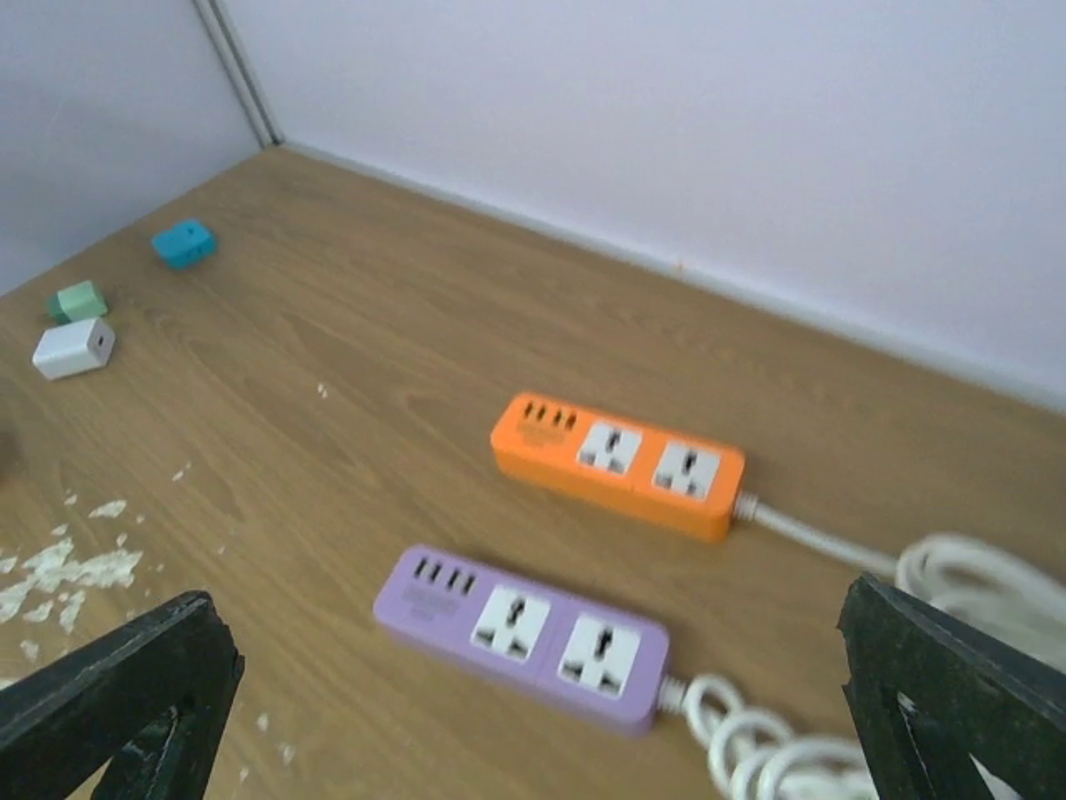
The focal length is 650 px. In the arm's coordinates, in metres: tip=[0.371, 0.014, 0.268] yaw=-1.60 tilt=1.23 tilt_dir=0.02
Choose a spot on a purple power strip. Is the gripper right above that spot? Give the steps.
Purple power strip: pixel (590, 657)
Where the gripper would land: below the image
Gap right in the image ~ -0.008 m
Gap up in the image ~ 0.089 m
Image right, in the arm's axes = (cos(yaw), sin(yaw)) = (cos(-1.60), sin(-1.60)) = (-0.029, -1.000)
Image up, in the arm's axes = (-sin(yaw), cos(yaw)) = (1.000, -0.029)
Move = gap right * image right + gap up * image up = -0.008 * (-0.029, -1.000) + 0.089 * (1.000, -0.029) = (0.089, 0.005) m
Goal = tip + move = (0.371, 0.014) + (0.089, 0.005) = (0.460, 0.019) m
Distance to move = sqrt(0.089**2 + 0.005**2) = 0.089 m
Lined up (within 0.02 m)? 0.089 >= 0.02, so no
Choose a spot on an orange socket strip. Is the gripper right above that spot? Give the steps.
Orange socket strip: pixel (660, 475)
Where the gripper would land: below the image
Gap right in the image ~ 0.040 m
Gap up in the image ~ 0.194 m
Image right, in the arm's axes = (cos(yaw), sin(yaw)) = (cos(-1.60), sin(-1.60)) = (-0.029, -1.000)
Image up, in the arm's axes = (-sin(yaw), cos(yaw)) = (1.000, -0.029)
Move = gap right * image right + gap up * image up = 0.040 * (-0.029, -1.000) + 0.194 * (1.000, -0.029) = (0.193, -0.046) m
Goal = tip + move = (0.371, 0.014) + (0.193, -0.046) = (0.564, -0.032) m
Distance to move = sqrt(0.193**2 + (-0.046)**2) = 0.198 m
Lined up (within 0.02 m)? 0.198 >= 0.02, so no
